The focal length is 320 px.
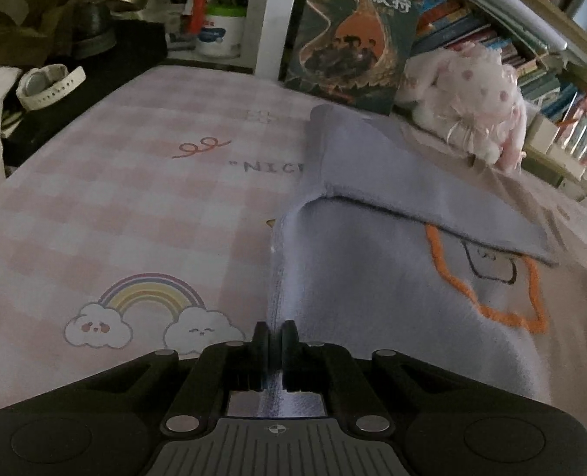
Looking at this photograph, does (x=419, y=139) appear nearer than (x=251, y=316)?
No

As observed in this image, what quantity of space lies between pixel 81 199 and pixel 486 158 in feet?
1.737

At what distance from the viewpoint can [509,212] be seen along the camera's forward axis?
1.069 feet

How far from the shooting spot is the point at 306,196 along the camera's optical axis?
9.81 inches

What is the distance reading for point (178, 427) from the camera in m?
0.055

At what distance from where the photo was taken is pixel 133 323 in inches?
6.44

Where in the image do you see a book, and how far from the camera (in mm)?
(356, 34), 393 mm

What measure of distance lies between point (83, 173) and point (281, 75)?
13.68 inches

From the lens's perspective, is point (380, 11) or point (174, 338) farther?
point (380, 11)

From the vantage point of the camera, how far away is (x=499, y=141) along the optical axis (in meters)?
0.419

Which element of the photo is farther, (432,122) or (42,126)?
(432,122)

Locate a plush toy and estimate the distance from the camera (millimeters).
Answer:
(473,99), 395 millimeters

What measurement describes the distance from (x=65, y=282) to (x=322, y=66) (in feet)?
1.401

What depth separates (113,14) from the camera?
1.408ft

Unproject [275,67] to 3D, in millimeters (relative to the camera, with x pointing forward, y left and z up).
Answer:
(459, 26, 268)

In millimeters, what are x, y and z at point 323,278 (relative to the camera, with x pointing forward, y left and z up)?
(201, -19, -25)

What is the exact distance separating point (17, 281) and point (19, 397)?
0.270ft

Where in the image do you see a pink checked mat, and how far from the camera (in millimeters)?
(126, 212), 220 millimeters

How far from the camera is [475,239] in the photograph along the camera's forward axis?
273 mm

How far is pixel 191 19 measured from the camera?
0.431 meters

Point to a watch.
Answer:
(48,86)
